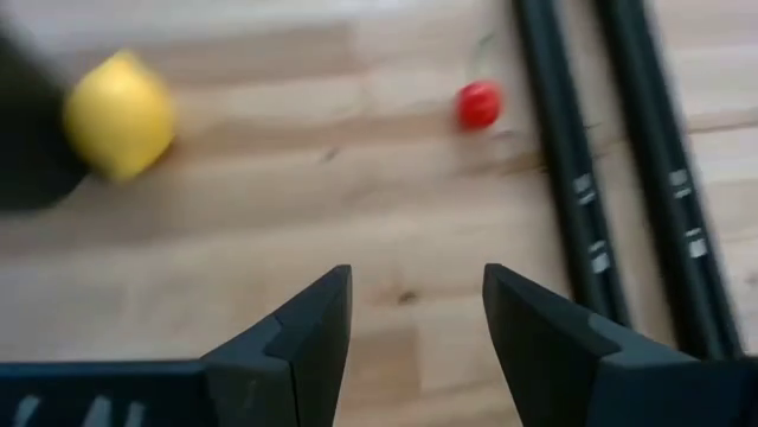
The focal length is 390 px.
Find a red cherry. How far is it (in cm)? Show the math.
Position in the image: (480, 104)
Opposite edges: (479, 81), (479, 129)
Size in pixels = 129 - 81 = 48 px
Physical size ≈ 2.7 cm
Distance = focal length · physical size / size in pixels = 390 · 2.7 / 48 = 21.9 cm
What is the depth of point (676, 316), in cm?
21.0
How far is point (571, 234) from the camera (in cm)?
20.8
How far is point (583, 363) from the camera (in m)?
0.061
